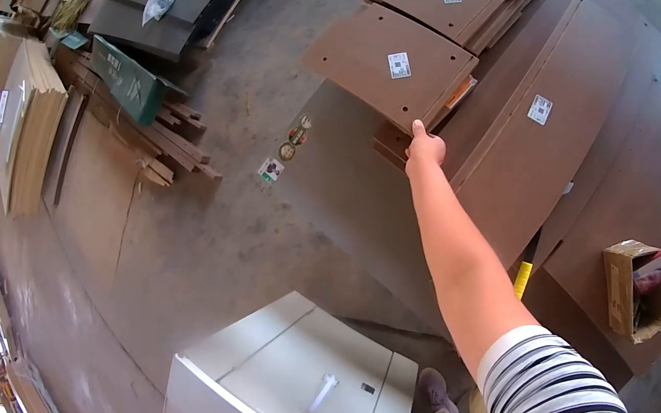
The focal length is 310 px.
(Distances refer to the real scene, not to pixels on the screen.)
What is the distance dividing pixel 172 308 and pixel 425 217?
4.938 ft

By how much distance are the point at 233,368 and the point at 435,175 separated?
1.953 feet

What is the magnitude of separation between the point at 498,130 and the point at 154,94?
145.5 cm

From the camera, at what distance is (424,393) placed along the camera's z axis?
97.3cm

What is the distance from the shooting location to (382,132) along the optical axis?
2.259 ft

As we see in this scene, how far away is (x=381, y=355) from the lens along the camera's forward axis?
38.39 inches

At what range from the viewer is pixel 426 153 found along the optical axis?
0.490 meters

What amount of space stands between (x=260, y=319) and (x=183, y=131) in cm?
102.4

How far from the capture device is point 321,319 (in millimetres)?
1034

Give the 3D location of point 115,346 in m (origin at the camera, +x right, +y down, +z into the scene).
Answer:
(-1.564, 0.954, 1.661)

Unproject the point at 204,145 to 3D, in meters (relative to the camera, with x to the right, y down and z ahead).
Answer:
(-0.597, -0.298, 1.373)

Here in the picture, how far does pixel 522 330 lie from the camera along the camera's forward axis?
0.733 feet

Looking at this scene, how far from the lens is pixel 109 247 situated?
65.87 inches

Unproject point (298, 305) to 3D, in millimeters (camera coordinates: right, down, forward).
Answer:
(-112, 339, 1030)

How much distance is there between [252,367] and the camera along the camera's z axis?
25.69 inches

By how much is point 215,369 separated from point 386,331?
759mm

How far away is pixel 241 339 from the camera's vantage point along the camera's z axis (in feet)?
2.424
